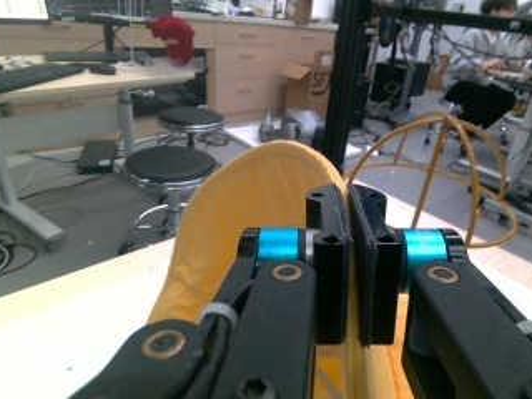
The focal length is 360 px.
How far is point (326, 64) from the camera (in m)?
3.148
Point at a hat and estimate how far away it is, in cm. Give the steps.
Location: (172, 29)
Edges: (167, 45), (191, 27)
Apparent span = √((191 - 167)² + (45 - 27)²) = 30 px
Physical span ≈ 13.3 cm
Depth = focal length · physical span / apparent span = 360 · 13.3 / 30 = 159.6 cm
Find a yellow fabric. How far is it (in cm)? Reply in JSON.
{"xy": [250, 195], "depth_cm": 18.0}
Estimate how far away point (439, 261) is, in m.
0.075
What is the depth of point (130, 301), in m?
0.418
